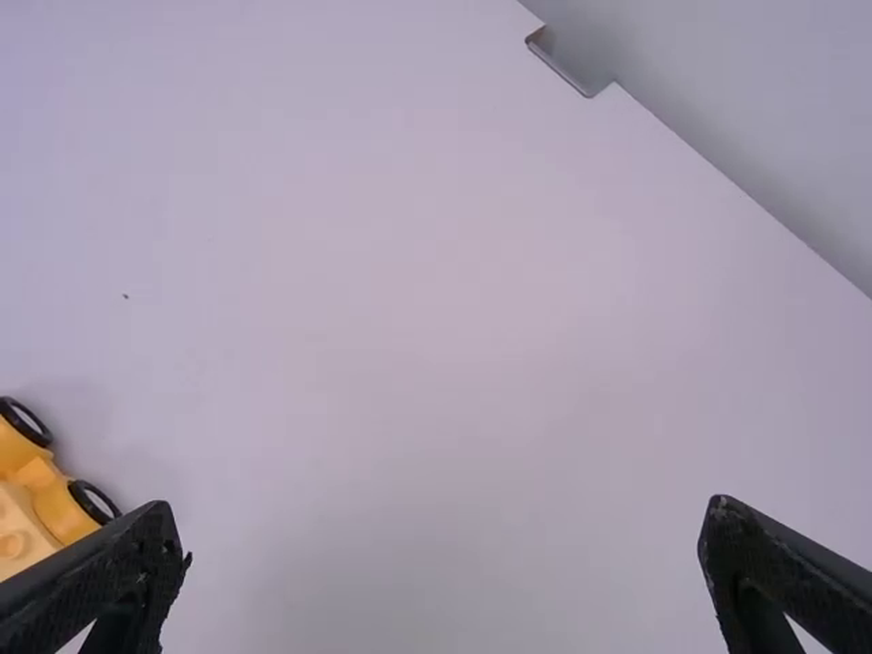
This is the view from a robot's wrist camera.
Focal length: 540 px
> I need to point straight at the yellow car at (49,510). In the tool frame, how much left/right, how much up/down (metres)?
0.15 metres left / 0.07 metres down
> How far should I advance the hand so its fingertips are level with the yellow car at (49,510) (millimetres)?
79 millimetres
